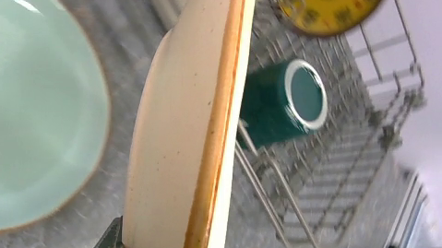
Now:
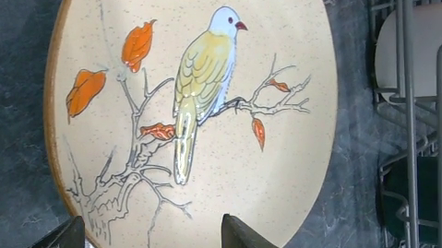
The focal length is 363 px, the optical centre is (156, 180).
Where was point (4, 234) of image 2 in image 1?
out of view
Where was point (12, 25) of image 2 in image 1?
out of view
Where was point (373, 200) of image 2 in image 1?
hidden
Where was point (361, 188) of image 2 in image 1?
hidden
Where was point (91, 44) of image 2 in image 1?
out of view
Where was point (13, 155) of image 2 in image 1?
out of view
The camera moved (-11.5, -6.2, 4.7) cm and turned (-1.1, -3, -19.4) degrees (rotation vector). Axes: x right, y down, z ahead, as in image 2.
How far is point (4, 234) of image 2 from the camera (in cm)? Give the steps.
In image 1: out of view, so can't triangulate
Depth by eye ≈ 17.4 cm
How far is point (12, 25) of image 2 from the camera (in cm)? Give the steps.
In image 1: out of view, so can't triangulate
Depth by eye ≈ 16.5 cm
